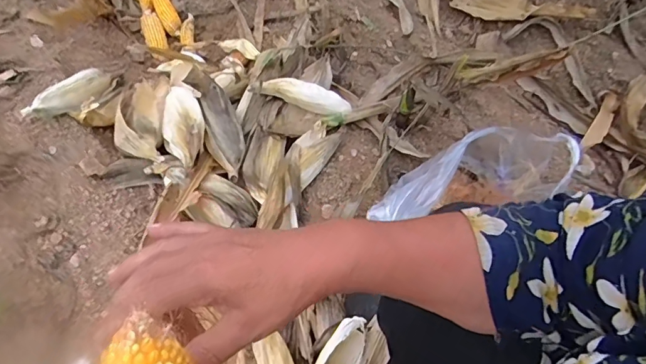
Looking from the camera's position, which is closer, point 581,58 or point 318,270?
point 318,270

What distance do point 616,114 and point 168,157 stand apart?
39.32 inches

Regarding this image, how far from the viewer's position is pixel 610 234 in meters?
0.27

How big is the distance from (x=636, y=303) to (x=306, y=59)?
2.963 feet

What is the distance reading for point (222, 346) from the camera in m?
0.28

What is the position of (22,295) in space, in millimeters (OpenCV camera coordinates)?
(-502, 191, 742)

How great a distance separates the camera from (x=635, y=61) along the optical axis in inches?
42.32

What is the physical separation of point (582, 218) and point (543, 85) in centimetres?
92.9

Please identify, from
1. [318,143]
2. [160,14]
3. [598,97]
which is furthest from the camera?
[160,14]

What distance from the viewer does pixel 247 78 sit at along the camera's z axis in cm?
103.2

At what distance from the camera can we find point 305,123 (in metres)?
0.99

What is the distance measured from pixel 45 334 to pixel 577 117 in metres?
1.17

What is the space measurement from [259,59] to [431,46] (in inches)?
16.61

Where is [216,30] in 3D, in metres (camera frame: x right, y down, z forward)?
(-0.300, -0.424, 1.242)

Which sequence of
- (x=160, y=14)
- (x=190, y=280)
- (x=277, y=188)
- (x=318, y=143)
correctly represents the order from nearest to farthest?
(x=190, y=280) → (x=277, y=188) → (x=318, y=143) → (x=160, y=14)

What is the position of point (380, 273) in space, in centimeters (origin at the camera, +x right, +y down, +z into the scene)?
(3.9, 6.2, 29.8)

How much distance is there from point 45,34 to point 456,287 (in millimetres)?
1239

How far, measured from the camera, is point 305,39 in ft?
3.44

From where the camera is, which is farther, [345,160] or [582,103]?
[582,103]

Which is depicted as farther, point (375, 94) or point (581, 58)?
point (581, 58)

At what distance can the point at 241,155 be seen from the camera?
2.938 ft

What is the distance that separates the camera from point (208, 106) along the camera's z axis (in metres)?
0.93

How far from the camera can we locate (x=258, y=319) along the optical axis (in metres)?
0.28
